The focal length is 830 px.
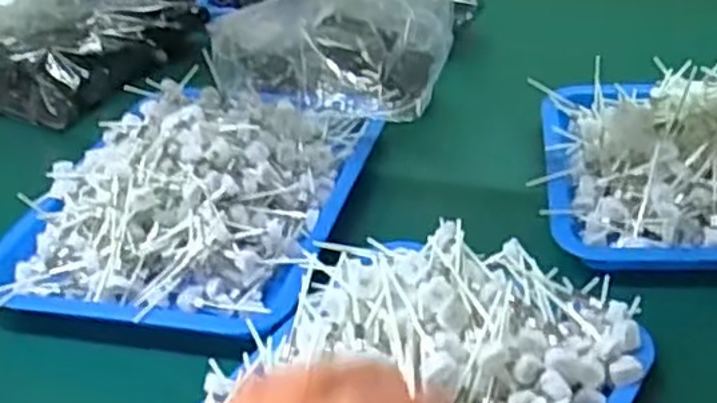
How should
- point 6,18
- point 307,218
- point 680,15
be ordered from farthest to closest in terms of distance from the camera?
1. point 680,15
2. point 6,18
3. point 307,218

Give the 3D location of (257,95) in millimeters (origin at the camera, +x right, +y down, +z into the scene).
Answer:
(-97, -102, 798)

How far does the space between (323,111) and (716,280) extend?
1.287ft

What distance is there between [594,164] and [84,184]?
42.6 centimetres

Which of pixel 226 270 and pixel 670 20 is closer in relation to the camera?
pixel 226 270

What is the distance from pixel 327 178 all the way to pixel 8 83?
43.1 cm

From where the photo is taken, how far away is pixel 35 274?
25.79 inches

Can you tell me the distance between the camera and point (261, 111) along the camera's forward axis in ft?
2.622

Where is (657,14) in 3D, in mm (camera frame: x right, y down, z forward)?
(512, -321, 1384)

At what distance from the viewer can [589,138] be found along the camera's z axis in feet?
2.334

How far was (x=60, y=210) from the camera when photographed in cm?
70.8

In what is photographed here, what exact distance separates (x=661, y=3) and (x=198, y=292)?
1059 mm

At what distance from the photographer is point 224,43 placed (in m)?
0.772

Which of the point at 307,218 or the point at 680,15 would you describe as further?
the point at 680,15

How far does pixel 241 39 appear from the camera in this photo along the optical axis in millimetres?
784

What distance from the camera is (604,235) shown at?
62.7 centimetres

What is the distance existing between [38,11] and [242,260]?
57.0cm

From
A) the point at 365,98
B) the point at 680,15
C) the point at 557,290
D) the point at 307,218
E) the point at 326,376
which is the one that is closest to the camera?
the point at 326,376

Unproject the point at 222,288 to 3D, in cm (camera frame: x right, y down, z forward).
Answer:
(-10.3, 6.6, 63.9)

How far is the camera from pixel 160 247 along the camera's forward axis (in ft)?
2.137

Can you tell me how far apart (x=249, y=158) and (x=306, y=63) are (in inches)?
6.64

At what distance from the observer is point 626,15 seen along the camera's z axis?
1.404 m

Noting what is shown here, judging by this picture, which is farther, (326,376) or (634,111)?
(634,111)
